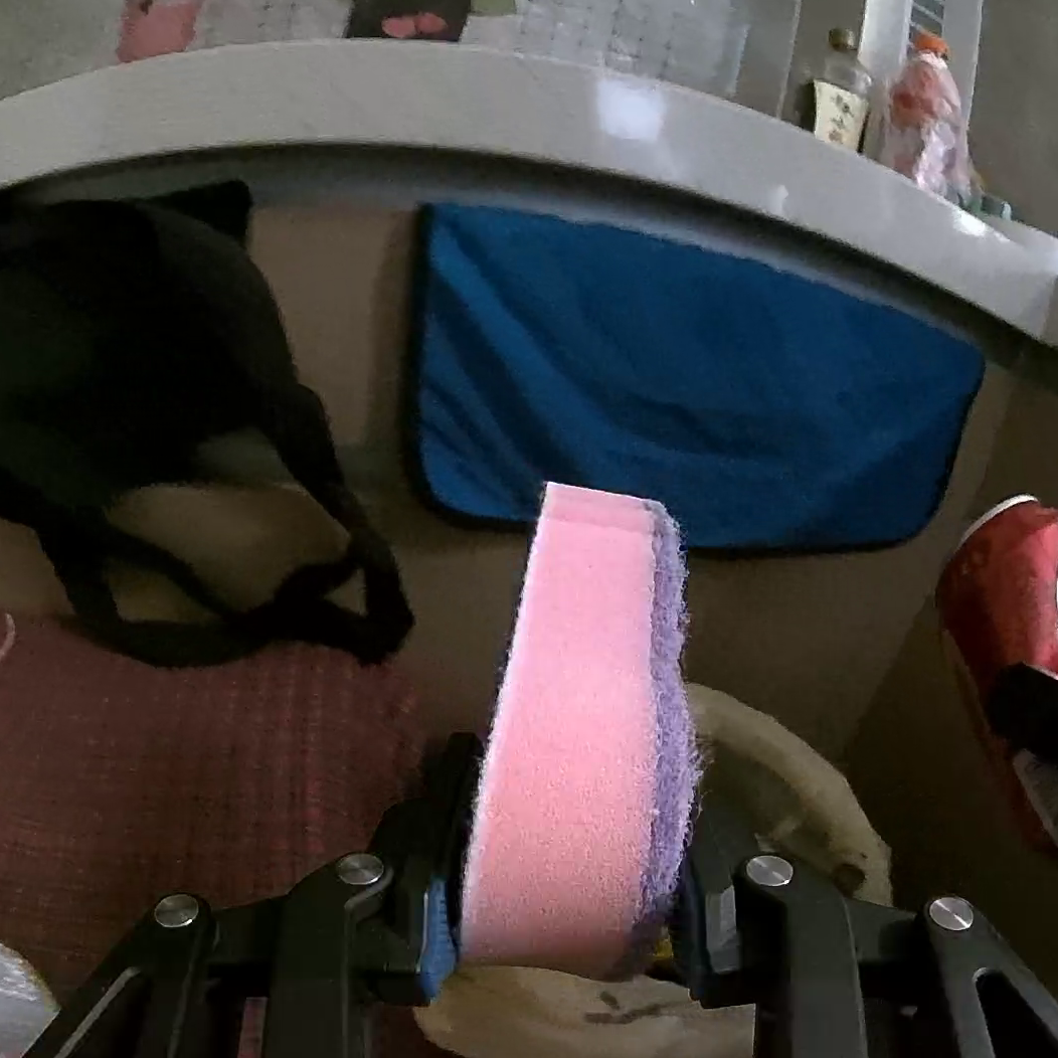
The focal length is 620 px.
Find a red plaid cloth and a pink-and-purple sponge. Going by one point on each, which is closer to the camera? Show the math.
Red plaid cloth: pixel (87, 765), depth ≈ 24.4 cm
Pink-and-purple sponge: pixel (580, 745), depth ≈ 8.6 cm
Depths: 8.6 < 24.4
Answer: pink-and-purple sponge
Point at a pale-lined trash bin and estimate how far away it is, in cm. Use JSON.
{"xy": [802, 796], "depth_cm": 33.4}
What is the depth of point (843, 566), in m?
0.411
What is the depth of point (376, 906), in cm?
7.3
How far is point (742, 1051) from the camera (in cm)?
19.0
